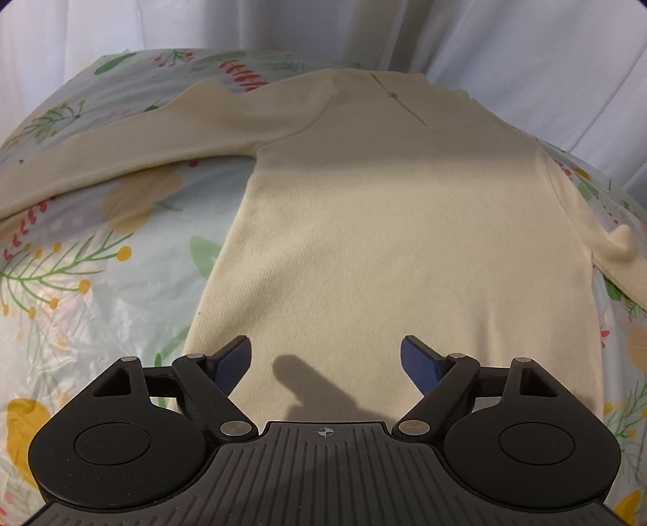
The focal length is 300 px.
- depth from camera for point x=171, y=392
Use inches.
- Around 3.4 inches.
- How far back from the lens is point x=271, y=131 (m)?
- 0.276 metres or so.
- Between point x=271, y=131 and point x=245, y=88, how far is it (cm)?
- I'd say 11.6 centimetres.
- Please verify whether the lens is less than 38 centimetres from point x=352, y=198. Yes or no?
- yes
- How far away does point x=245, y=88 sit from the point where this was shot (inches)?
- That's 12.8 inches.
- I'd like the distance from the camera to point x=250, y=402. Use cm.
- Point x=250, y=402 sits about 16.6 centimetres away.
